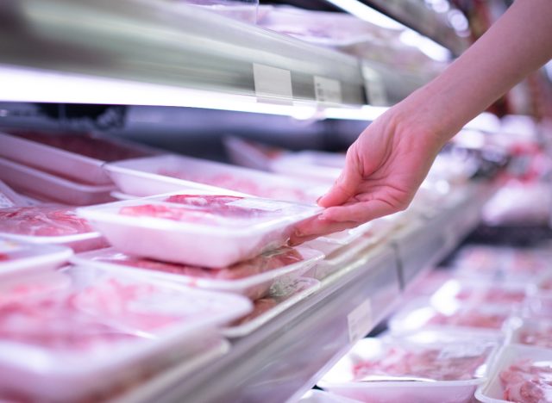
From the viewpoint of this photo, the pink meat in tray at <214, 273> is seven hundred twenty-five millimetres away.
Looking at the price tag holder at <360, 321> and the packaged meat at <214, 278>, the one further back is the price tag holder.
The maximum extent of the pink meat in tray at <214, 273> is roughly one hundred sixty-nine millimetres.
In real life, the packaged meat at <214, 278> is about one hundred ninety-seven millimetres long.
